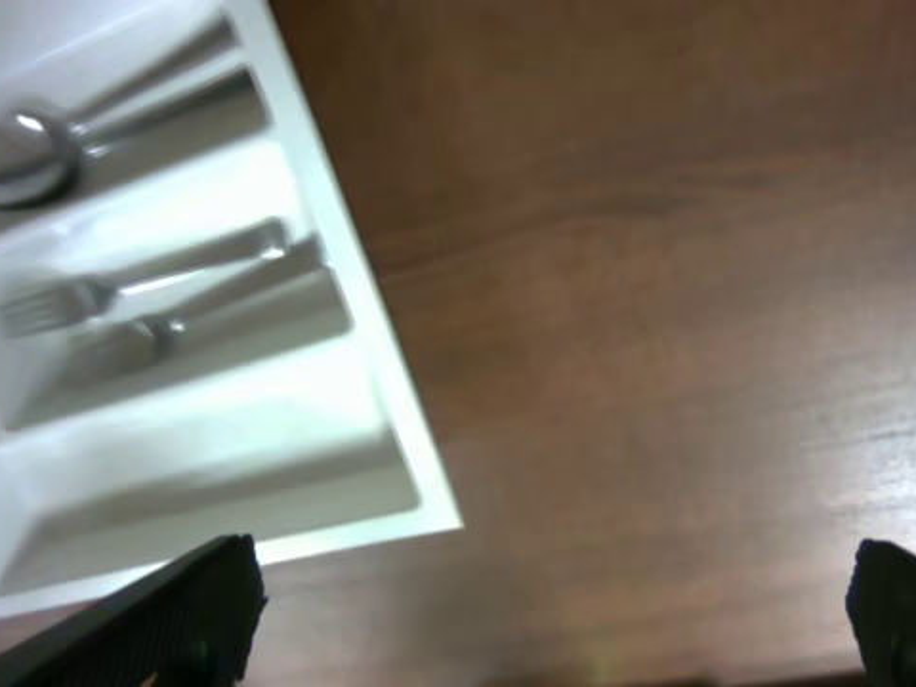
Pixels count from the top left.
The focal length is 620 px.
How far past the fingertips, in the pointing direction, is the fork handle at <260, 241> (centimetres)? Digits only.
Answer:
27.5
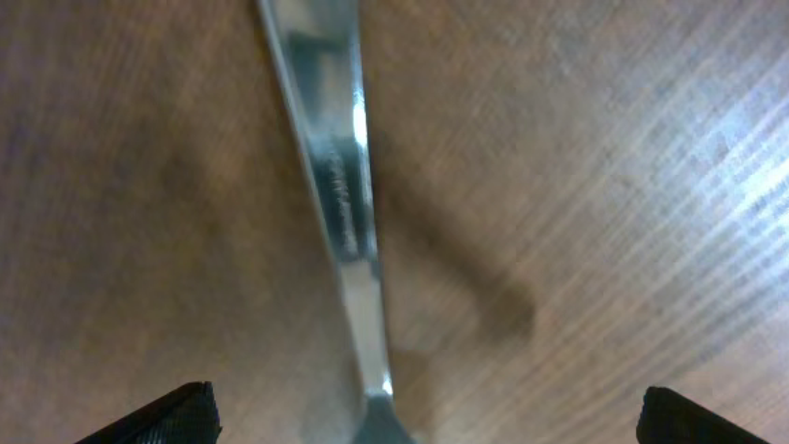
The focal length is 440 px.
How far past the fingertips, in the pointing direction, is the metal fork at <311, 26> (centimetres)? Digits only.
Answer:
2.7
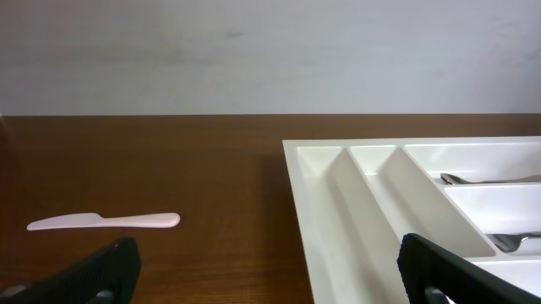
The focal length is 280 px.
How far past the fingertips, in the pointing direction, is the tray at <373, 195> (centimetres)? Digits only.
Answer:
19.1
